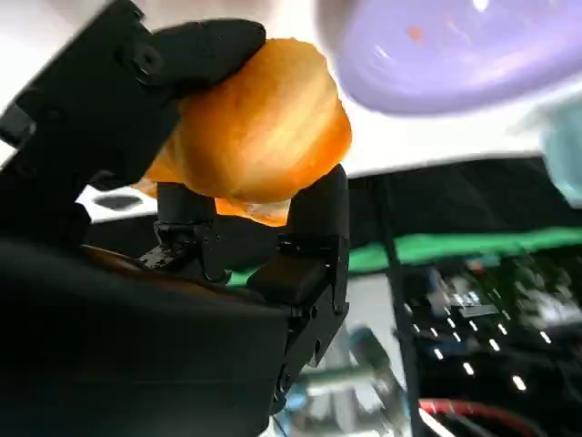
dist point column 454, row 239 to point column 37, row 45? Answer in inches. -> 32
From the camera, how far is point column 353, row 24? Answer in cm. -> 17
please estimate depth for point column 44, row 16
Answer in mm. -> 175
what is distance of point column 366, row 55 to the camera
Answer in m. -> 0.21
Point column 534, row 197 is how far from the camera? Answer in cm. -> 78
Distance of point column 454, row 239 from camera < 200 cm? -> yes
